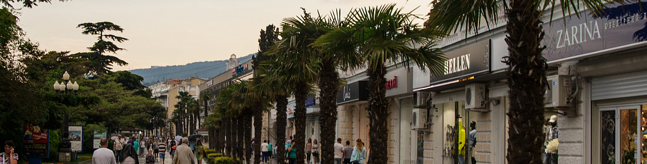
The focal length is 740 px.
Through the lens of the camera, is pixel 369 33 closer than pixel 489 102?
Yes

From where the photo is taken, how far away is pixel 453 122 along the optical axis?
1961 centimetres

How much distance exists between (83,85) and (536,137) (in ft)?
146

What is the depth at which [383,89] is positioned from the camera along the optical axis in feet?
27.3

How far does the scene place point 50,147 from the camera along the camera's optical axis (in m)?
38.4

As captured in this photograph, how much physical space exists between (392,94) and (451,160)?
4.23 m

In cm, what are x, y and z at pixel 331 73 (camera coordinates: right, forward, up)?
(11, 1080, 13)

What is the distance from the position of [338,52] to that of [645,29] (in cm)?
445

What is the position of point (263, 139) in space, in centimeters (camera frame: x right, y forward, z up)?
(-482, 5861, -461)

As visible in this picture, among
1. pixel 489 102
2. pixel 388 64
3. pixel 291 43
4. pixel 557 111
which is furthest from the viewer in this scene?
pixel 388 64

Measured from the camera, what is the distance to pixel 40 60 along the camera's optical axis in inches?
1109

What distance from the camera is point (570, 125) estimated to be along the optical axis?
44.0 feet

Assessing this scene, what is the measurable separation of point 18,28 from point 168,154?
128ft

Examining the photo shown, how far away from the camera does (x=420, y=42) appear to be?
29.6ft

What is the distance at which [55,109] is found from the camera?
33.7 m

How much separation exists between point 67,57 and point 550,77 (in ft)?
131

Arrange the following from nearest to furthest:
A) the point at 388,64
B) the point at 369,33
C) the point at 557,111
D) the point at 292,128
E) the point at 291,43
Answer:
the point at 369,33, the point at 291,43, the point at 557,111, the point at 388,64, the point at 292,128

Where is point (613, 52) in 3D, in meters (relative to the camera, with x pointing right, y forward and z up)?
(4.41, 11.52, 0.44)

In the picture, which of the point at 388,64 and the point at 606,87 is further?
the point at 388,64

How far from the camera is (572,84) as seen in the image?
13028mm

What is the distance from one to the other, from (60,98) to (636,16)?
28.5m

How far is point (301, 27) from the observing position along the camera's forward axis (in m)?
11.4
